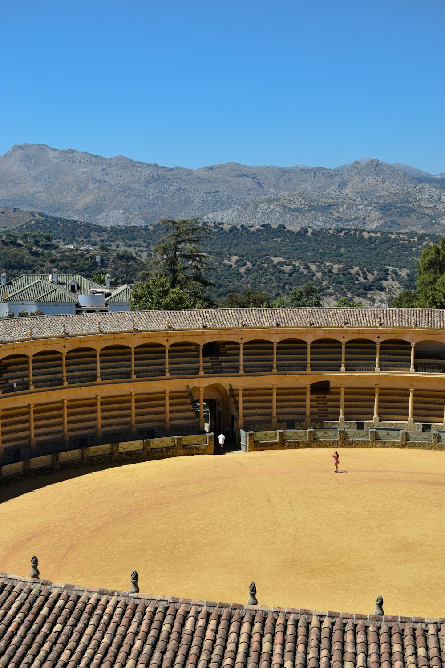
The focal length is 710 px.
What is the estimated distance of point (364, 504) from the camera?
108ft

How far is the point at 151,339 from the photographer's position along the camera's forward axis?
4275 centimetres

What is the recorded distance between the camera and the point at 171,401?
4416 centimetres

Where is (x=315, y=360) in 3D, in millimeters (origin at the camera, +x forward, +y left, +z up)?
(46719, -6127, -1711)

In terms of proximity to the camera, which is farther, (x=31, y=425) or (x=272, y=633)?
(x=31, y=425)

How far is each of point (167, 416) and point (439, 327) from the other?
58.7 feet

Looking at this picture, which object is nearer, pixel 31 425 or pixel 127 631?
pixel 127 631

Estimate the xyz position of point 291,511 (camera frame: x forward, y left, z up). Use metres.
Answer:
(31.91, -3.11, -7.96)

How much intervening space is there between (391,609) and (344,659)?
10.3 metres

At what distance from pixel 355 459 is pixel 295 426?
647 cm

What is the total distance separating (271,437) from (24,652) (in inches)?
1128

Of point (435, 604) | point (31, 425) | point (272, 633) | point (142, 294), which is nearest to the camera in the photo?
point (272, 633)

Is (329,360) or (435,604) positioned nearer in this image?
(435,604)

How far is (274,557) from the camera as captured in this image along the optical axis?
2695 centimetres

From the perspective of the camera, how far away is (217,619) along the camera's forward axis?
14.6m

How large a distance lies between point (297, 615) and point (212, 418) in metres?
34.4

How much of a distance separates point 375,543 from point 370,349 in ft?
66.8

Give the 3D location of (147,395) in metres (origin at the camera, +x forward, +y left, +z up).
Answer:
(43.59, 4.57, -3.78)

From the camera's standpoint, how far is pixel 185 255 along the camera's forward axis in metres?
65.6

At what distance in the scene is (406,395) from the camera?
46.3m

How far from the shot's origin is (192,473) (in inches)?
1462

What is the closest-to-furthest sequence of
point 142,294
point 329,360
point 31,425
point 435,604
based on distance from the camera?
point 435,604, point 31,425, point 329,360, point 142,294

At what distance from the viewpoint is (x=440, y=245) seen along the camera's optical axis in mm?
69625
